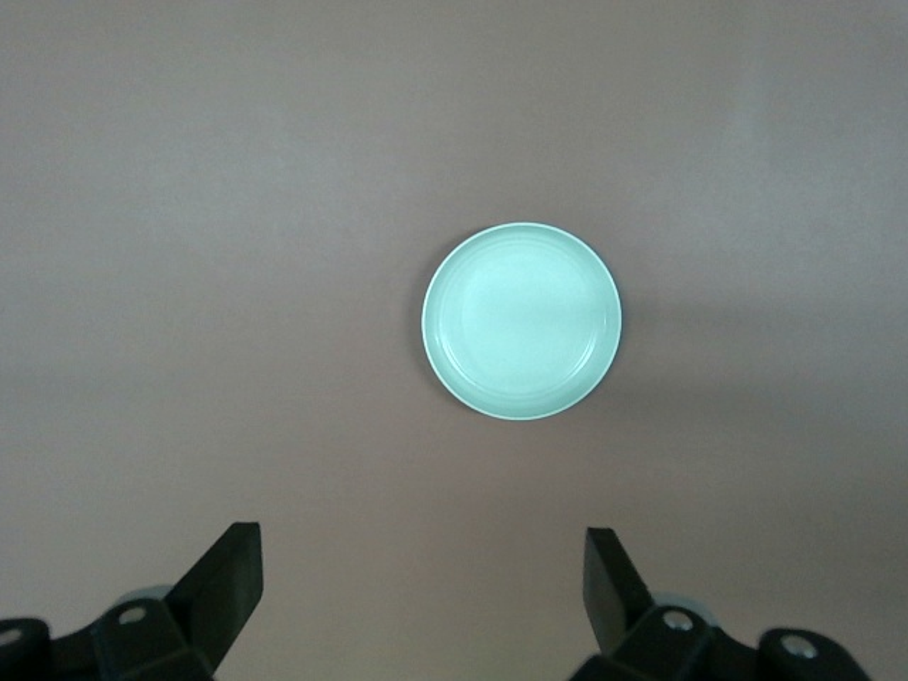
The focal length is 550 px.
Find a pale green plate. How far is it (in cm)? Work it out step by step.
Position in the image: (519, 321)
Endpoints: (422, 322), (622, 322)
Apparent size = 622 - 422 = 200 px
Real size ≈ 20.3 cm
Depth = focal length × real size / apparent size = 550 × 20.3 / 200 = 55.8 cm
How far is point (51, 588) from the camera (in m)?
0.613
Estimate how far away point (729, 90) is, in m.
0.537
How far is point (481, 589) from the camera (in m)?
0.626
